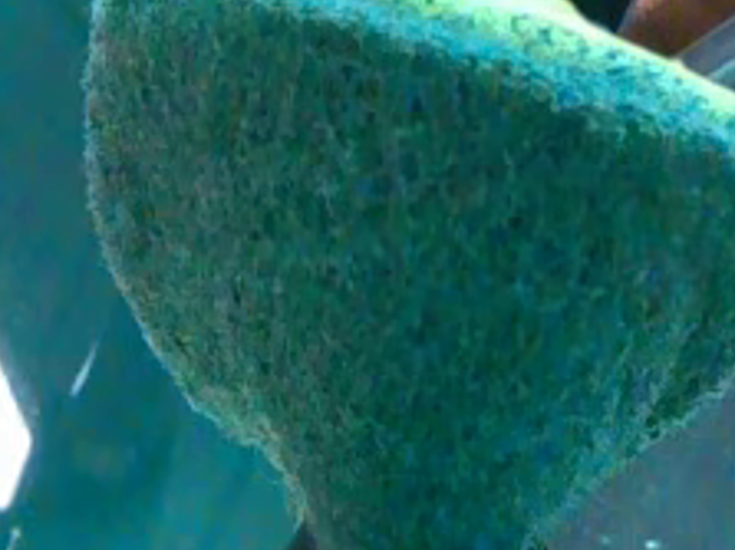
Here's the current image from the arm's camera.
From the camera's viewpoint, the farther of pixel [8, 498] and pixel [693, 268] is pixel [8, 498].
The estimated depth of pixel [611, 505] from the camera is 297 mm.
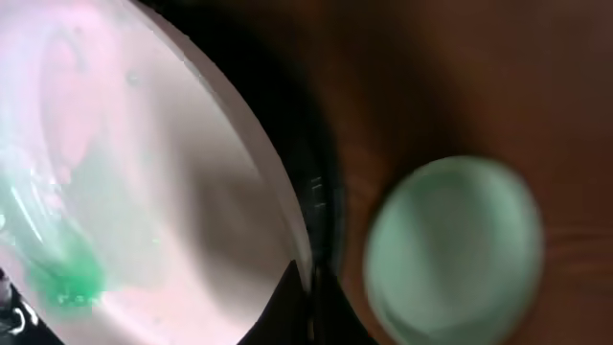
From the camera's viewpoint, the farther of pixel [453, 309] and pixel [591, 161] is pixel [591, 161].
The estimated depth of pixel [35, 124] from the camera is 145 mm.
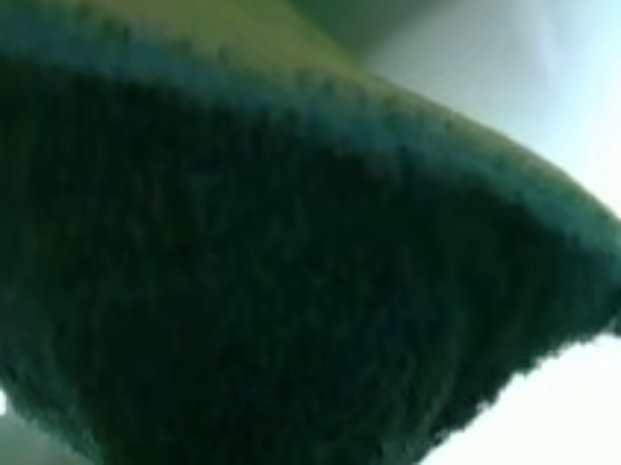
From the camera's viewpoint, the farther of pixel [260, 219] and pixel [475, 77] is pixel [475, 77].
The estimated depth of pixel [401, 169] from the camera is 77 mm.
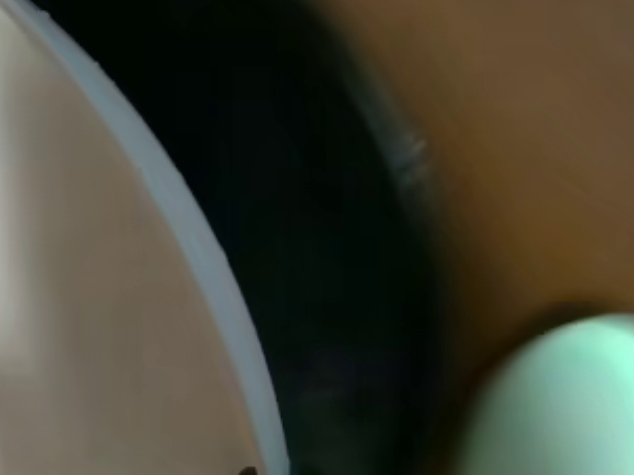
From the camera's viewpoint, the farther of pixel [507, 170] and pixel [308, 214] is pixel [507, 170].
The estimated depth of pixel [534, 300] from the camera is 381 mm.
